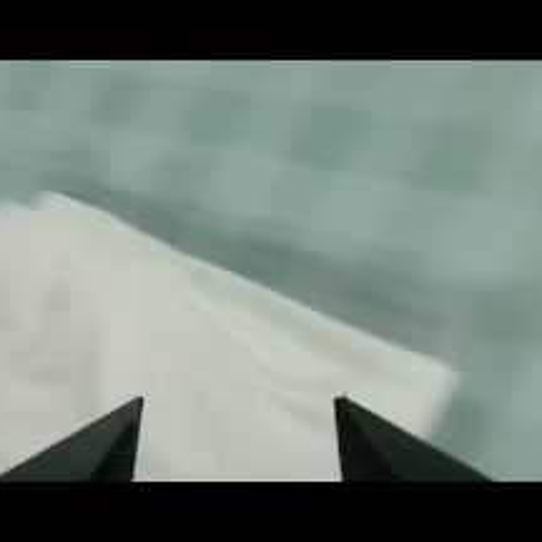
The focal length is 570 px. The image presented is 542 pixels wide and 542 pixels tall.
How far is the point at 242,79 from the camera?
38.3cm

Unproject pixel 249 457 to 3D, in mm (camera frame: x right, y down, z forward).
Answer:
(-13, 118, 356)

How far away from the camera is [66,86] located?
422 mm

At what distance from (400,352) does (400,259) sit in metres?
0.054

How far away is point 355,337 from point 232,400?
87mm

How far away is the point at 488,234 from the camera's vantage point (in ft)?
1.069

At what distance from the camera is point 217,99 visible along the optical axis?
1.270 feet

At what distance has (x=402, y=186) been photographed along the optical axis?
34.2 centimetres

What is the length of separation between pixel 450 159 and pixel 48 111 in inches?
11.27

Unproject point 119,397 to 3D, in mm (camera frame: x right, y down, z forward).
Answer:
(-103, 86, 383)

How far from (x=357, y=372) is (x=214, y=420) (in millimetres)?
96

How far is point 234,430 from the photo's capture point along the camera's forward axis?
35.9 centimetres

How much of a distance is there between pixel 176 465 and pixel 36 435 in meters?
0.120

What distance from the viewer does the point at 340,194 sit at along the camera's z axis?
0.356m

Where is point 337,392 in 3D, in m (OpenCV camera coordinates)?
(0.040, 0.074, 0.347)

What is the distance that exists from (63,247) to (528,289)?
0.302 m

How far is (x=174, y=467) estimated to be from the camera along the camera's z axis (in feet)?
1.205

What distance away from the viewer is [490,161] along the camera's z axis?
32.7cm
